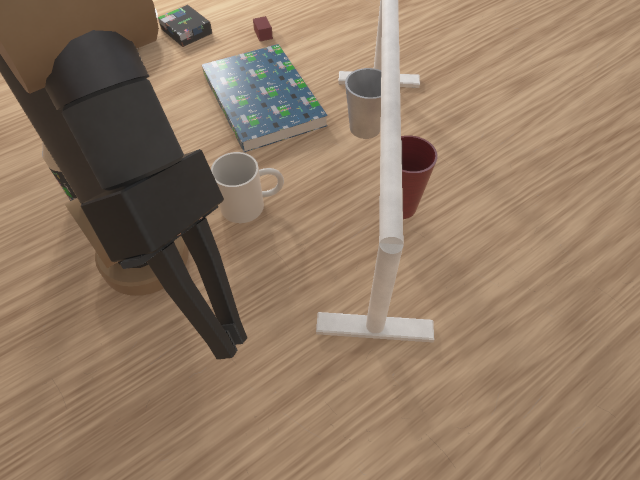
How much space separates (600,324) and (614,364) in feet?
0.19

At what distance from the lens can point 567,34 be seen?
1098mm

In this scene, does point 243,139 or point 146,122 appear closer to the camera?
point 146,122

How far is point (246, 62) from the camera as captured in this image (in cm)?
100.3

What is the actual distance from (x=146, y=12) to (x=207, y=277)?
0.23 m

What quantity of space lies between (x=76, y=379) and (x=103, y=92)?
0.44 meters

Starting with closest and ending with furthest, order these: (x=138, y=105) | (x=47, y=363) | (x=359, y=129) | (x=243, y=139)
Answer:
1. (x=138, y=105)
2. (x=47, y=363)
3. (x=359, y=129)
4. (x=243, y=139)

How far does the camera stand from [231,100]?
0.94 meters

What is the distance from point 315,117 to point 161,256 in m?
0.56

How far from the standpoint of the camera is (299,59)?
105.0cm

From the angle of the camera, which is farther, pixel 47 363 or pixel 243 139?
pixel 243 139

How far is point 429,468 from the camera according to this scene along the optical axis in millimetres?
595

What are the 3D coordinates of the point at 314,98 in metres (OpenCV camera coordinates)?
(-0.010, -0.265, 0.939)

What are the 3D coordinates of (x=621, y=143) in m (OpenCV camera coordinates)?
(0.543, -0.174, 0.904)

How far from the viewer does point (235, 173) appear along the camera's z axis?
2.647 ft

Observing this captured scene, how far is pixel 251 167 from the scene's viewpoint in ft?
2.58

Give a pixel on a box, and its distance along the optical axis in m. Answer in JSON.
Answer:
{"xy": [185, 25], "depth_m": 1.072}

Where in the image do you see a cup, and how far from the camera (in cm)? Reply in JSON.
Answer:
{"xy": [364, 107], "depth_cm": 73.6}

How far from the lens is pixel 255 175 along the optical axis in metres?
0.74
